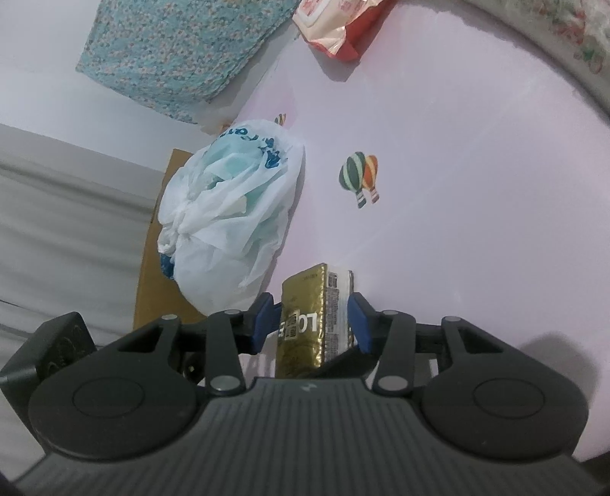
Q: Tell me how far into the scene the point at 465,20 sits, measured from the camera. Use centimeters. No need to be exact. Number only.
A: 12
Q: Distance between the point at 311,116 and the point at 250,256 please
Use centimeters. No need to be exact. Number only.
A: 16
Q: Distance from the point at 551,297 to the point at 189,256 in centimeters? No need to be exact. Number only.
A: 27
